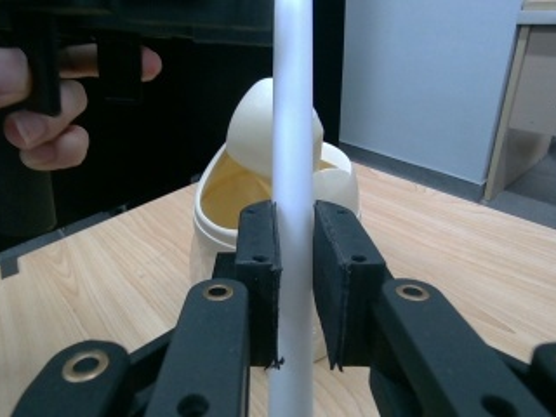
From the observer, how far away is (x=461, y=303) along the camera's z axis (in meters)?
0.373

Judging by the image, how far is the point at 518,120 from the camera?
4.550ft

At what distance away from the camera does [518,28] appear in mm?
1268

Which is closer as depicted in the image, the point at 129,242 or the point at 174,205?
the point at 129,242

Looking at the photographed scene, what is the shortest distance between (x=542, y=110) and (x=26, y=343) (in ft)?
5.145

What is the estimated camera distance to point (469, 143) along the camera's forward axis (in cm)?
152.4

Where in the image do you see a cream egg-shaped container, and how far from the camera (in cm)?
(254, 136), 25.5 cm

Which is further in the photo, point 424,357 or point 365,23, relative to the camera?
point 365,23

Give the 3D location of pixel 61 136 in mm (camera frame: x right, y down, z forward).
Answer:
(-102, -34, 173)

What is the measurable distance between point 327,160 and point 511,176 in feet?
5.480

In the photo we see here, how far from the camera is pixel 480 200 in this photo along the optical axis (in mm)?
1573

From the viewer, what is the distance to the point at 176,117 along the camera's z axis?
967 millimetres

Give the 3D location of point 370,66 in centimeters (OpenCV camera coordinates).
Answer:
(41.8, -64.0, 172.1)

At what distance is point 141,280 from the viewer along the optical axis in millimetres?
440

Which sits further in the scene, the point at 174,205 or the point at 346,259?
the point at 174,205

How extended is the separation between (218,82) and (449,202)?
0.715 m

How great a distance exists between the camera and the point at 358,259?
78mm

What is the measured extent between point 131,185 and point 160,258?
0.534 metres
